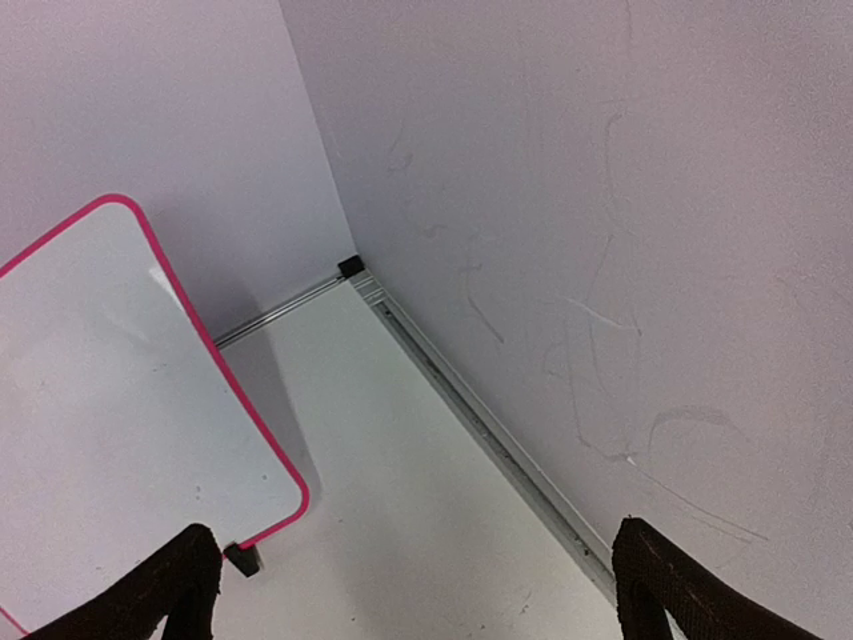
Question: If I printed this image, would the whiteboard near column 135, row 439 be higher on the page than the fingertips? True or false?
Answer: True.

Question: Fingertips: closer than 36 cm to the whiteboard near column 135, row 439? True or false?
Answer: True.

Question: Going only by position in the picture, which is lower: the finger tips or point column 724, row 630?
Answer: Point column 724, row 630.

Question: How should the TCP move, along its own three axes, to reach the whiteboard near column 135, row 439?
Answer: Left: 19.6 cm, down: 10.6 cm and forward: 14.5 cm.

